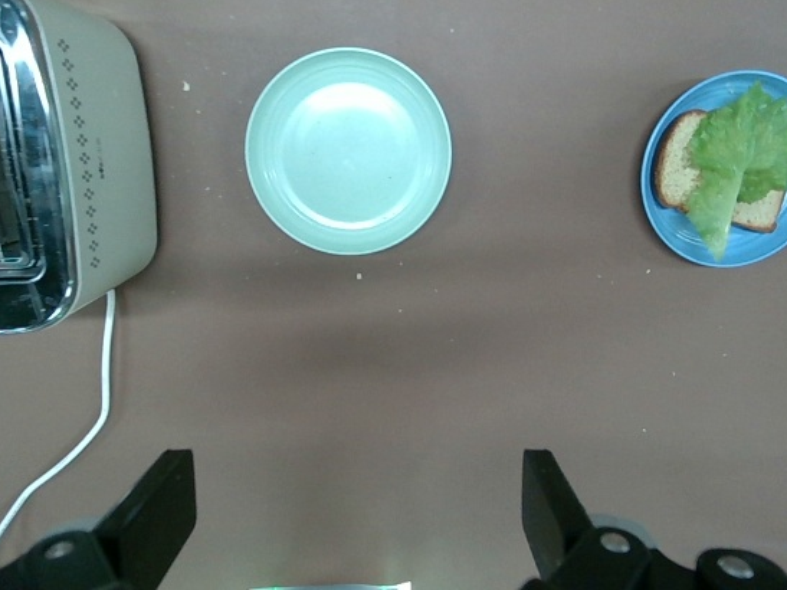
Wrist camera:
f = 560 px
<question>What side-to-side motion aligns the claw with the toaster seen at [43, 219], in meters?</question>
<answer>Left: 0.232 m.</answer>
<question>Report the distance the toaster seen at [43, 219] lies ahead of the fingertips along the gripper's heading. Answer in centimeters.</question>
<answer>22.3 cm.</answer>
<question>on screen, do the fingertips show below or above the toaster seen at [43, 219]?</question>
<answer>Below.</answer>
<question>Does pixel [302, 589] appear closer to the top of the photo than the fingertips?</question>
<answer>No.</answer>
